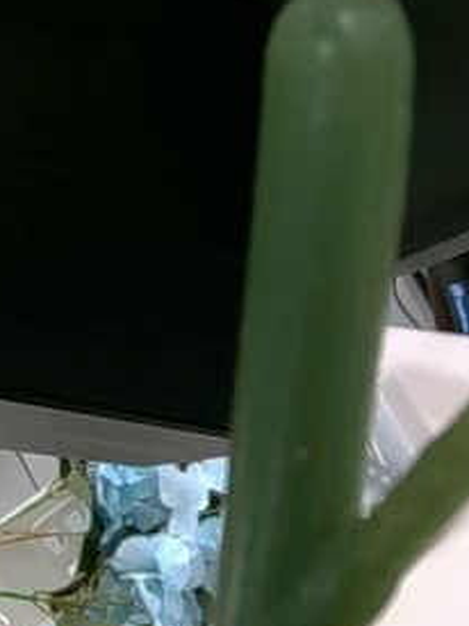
Q: Could you estimate how far the surface at (461, 322) is from the camera, in cm?
A: around 99.7 cm
Q: Say the depth of the surface at (39, 517). (in cm)
A: around 79.8 cm
Q: The surface at (53, 558): less than 40 cm from camera?
A: no
Q: which one closer to camera, the surface at (174, 622) or the surface at (388, 344)?
A: the surface at (174, 622)
Q: i need the depth for the surface at (203, 488)
(in cm)
A: around 62.6 cm
Q: Judging from the image, how far is the surface at (203, 488) from the surface at (461, 322), in cm?
A: around 47.3 cm
Q: What is the distance between the surface at (53, 558) and the surface at (39, 517), measured point to point, in cm?
A: around 4.1 cm
Q: depth of the surface at (187, 577)
(in cm)
A: around 60.5 cm
